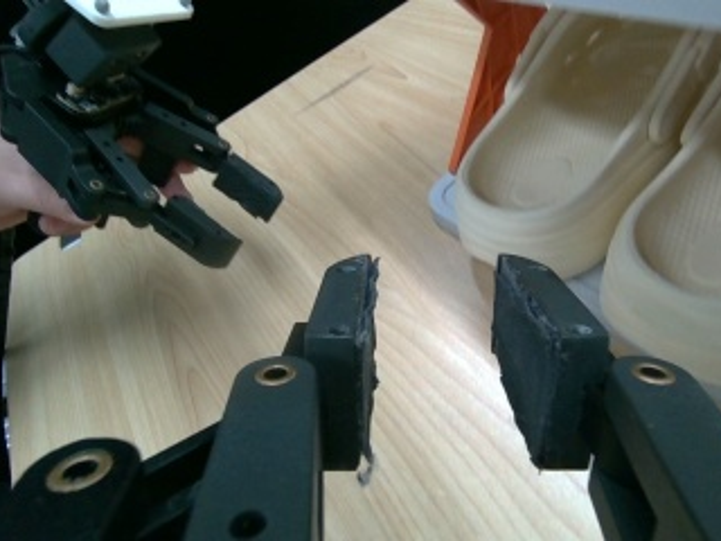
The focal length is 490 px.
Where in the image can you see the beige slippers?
[548, 192]

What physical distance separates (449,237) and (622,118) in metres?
0.118

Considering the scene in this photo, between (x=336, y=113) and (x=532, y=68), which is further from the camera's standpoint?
(x=336, y=113)

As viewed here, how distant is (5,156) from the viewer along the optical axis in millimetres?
270

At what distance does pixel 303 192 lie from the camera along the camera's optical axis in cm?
39.0

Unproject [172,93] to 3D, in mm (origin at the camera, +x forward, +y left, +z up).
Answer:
(288, 107, 102)

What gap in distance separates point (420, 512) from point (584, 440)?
0.526ft

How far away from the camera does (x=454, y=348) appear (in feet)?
0.852

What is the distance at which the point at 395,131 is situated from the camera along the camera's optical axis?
1.303 feet

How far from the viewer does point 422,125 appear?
0.390m

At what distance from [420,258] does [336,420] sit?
23.2 centimetres

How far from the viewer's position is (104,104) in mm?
254

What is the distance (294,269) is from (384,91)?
200mm

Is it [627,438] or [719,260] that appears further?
[719,260]

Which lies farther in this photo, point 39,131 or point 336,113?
point 336,113

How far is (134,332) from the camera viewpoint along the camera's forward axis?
1.182 ft

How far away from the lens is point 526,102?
0.261 m

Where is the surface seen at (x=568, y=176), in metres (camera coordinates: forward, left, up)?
(0.246, -0.108, 0.048)
